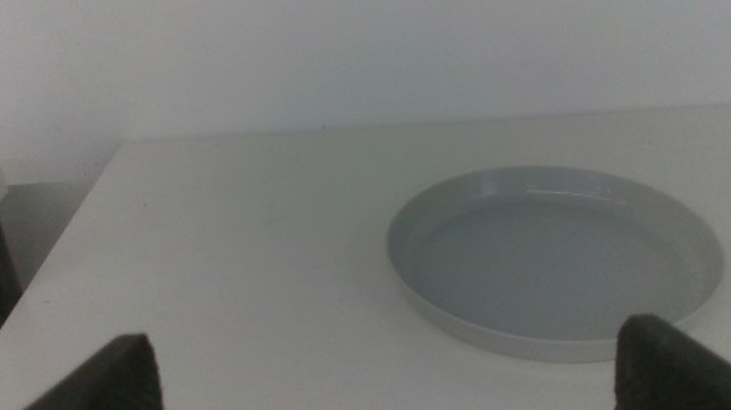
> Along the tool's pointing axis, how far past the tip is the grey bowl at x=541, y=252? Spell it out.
Thirty-one centimetres.
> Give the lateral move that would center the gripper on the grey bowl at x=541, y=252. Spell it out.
Right: ten centimetres.
